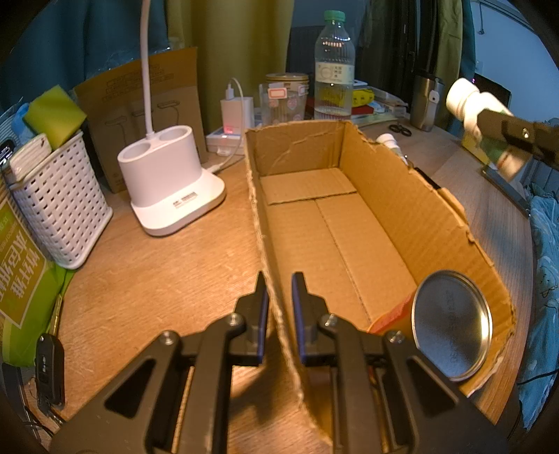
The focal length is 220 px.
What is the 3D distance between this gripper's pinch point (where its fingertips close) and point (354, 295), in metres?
0.061

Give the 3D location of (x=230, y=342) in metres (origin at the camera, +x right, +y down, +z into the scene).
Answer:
(-0.017, 0.043, 0.070)

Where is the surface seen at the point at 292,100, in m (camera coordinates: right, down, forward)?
(0.020, -0.167, 0.248)

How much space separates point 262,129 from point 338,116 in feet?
0.530

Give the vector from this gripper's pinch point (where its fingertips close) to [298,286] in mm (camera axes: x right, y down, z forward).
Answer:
(11, -5, -26)

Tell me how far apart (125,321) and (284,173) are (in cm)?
22.9

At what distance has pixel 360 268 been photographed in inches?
6.35

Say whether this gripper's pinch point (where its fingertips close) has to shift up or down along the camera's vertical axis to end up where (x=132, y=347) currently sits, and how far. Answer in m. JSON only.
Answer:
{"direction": "down", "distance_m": 0.054}

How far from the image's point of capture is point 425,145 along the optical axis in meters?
0.364

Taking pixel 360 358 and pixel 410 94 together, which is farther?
pixel 410 94

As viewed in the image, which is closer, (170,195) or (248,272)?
(248,272)

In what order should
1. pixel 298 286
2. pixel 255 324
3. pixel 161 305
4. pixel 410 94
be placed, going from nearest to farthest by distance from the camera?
pixel 255 324
pixel 298 286
pixel 161 305
pixel 410 94

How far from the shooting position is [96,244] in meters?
0.177

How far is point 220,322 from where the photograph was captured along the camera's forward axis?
0.248ft

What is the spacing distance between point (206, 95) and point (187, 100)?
0.449 ft

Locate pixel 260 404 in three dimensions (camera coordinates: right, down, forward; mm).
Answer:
(-10, 107, 96)

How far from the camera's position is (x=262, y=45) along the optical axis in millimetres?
313

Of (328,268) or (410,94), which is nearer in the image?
(328,268)

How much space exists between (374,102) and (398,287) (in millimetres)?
551

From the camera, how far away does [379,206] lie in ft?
0.632

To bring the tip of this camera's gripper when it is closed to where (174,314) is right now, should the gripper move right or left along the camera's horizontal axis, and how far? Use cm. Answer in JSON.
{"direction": "left", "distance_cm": 7.6}

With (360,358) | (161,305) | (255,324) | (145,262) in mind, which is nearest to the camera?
(360,358)

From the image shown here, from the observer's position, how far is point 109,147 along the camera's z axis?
0.666 feet

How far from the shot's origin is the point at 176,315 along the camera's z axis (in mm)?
135

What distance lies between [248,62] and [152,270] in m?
0.394

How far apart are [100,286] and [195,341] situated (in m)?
0.151

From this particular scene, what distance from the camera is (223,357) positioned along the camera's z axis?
0.059 m
